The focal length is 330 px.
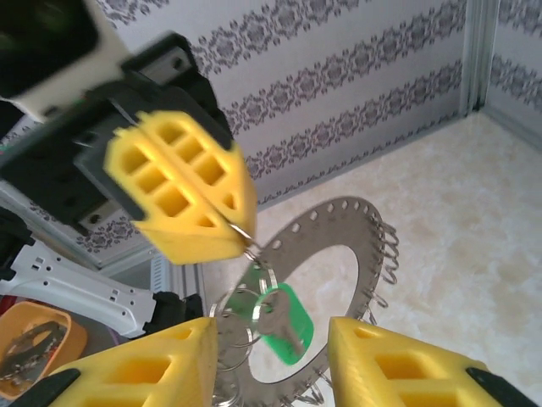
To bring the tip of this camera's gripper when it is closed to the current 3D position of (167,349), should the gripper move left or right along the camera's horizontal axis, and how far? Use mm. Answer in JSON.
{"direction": "left", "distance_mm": 23}

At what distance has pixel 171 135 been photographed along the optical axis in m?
0.137

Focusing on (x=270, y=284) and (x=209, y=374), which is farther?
(x=270, y=284)

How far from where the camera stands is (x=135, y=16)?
0.523 metres

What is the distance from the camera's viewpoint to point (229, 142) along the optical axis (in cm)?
13.4

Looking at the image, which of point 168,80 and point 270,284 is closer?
point 270,284

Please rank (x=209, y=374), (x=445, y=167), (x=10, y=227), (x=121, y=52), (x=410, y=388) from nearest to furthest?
(x=410, y=388), (x=209, y=374), (x=121, y=52), (x=10, y=227), (x=445, y=167)

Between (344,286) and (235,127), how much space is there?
1.259ft

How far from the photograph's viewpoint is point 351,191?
72.4cm

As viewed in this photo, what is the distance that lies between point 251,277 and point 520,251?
56.1cm

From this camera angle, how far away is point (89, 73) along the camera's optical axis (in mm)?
144

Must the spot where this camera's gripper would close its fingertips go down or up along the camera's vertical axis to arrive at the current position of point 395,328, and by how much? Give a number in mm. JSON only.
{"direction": "down", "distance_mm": 153}

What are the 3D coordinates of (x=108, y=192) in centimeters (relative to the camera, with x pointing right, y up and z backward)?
(-6.0, 0.5, -12.3)

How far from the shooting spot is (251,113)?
2.249ft

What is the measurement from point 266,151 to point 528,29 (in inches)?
20.99

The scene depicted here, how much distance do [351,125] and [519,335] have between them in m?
0.505

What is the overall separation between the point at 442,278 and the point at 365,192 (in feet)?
0.785

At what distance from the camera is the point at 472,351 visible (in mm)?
458

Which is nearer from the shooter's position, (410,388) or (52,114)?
(410,388)

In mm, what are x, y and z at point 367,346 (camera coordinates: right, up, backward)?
(21, -30, -72)

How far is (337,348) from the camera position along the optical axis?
8.2cm

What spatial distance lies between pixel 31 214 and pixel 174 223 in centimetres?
72.2

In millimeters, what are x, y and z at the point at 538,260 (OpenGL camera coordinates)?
(407, -82, -502)

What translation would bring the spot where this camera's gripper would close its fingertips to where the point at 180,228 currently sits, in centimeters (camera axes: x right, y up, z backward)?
(-3.3, 2.8, -2.8)

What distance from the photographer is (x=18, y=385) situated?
2.227ft

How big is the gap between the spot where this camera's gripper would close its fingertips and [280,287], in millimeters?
41

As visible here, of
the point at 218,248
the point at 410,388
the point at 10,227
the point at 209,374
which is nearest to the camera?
the point at 410,388
